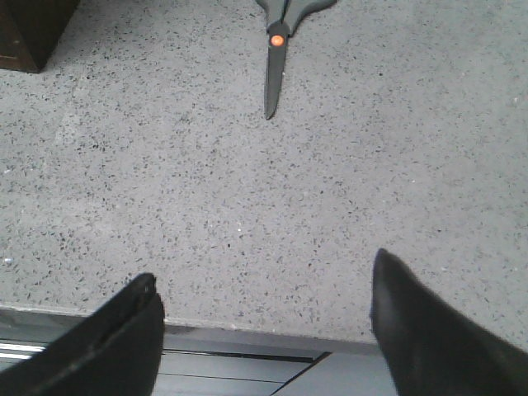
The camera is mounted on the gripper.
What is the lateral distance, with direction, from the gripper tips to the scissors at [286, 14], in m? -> right by 0.017
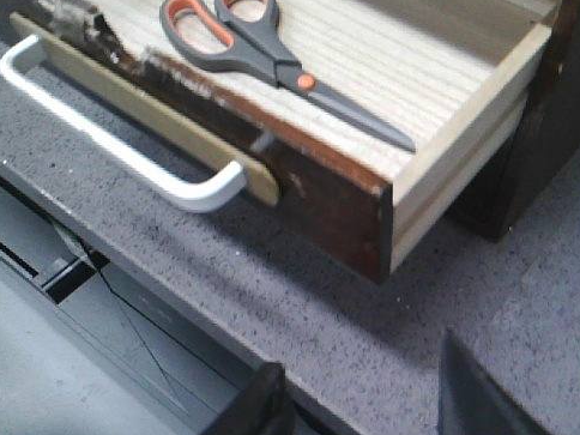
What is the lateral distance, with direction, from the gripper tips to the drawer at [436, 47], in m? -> right by 0.045
